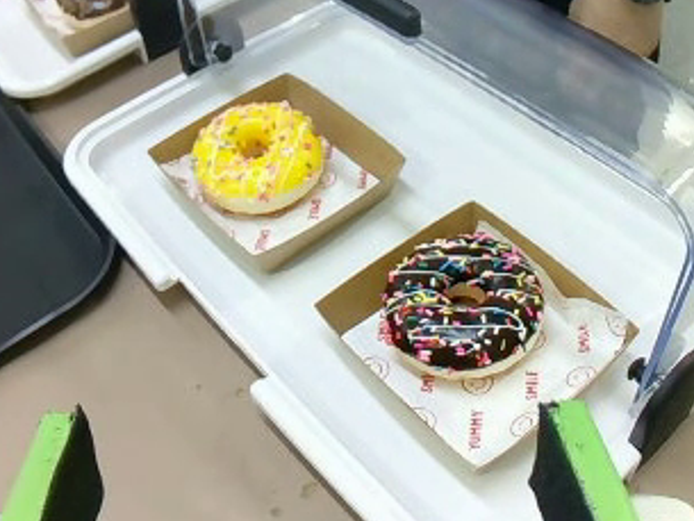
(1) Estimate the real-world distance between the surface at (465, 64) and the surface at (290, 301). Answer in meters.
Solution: About 0.210 m apart.
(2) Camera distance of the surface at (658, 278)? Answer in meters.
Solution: Maybe 0.504 m.
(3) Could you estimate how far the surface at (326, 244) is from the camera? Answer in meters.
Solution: The surface at (326, 244) sits about 0.548 m away.
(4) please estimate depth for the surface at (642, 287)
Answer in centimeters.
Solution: I'd say 50.2 cm.
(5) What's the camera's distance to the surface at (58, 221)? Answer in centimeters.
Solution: Roughly 58.5 cm.
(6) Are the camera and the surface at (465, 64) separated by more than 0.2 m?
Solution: yes
